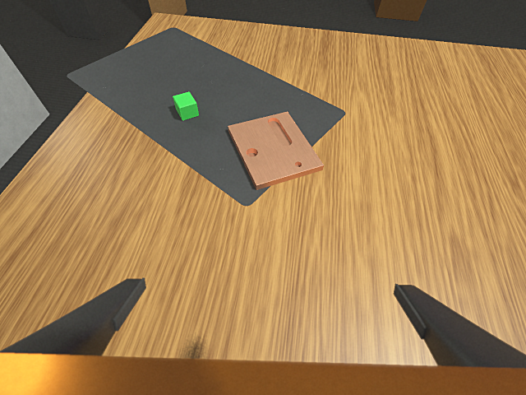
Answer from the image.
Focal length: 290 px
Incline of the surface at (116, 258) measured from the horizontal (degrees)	0
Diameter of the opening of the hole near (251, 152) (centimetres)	1.7
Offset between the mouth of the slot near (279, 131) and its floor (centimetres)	0.7
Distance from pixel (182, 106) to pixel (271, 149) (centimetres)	15.3
